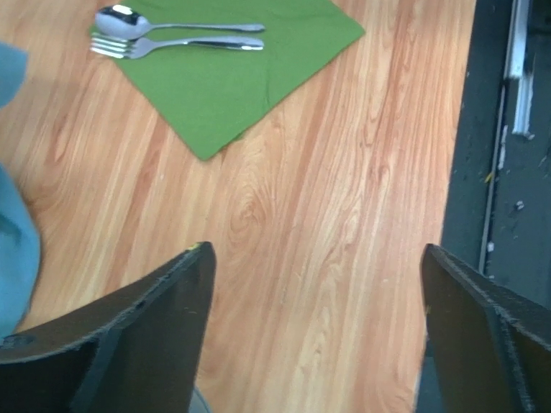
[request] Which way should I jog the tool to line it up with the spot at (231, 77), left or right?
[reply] Left.
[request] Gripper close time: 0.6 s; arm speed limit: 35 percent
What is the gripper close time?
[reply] The gripper close time is 0.6 s.
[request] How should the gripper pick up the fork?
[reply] Grip it gently by the handle, keeping clear of the tines, and lift it without dragging the green cloth.
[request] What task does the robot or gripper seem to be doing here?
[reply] Setting a table
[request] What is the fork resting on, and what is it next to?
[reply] The fork is on the green cloth or napkin, next to the spoon.
